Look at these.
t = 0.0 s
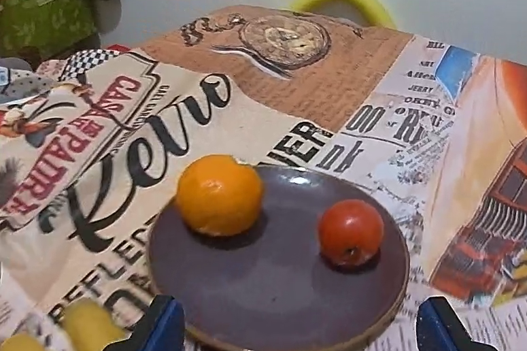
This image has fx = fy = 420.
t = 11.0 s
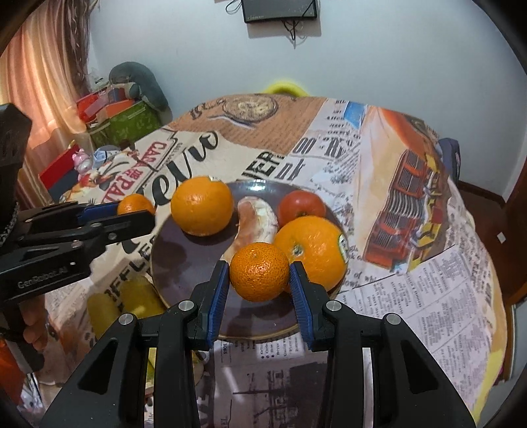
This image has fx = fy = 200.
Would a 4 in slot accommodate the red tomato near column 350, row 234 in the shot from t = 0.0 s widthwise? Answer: Yes.
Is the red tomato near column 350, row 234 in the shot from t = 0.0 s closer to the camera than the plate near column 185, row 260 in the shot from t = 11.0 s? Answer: No.
